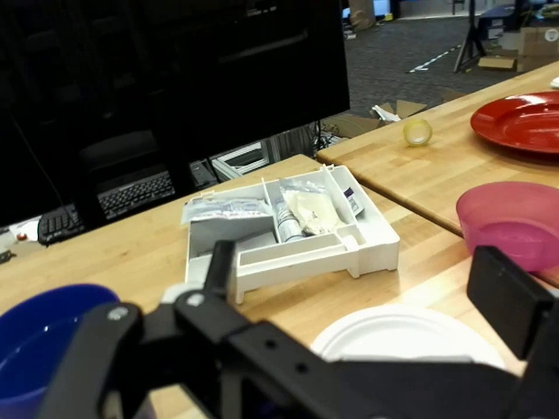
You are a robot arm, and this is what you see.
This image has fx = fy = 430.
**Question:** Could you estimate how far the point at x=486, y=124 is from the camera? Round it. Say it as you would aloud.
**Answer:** Seventy-two centimetres

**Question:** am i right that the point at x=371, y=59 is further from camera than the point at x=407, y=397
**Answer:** Yep

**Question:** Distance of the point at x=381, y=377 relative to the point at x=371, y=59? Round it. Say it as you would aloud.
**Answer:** Five hundred forty-nine centimetres

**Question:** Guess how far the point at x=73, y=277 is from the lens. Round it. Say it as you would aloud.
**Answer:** Fifty-seven centimetres

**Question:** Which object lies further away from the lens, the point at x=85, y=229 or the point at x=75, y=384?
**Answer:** The point at x=85, y=229

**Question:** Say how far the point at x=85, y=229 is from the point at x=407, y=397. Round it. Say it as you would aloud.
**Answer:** One hundred twenty-six centimetres

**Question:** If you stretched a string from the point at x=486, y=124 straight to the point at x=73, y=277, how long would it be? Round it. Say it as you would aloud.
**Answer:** Sixty-nine centimetres

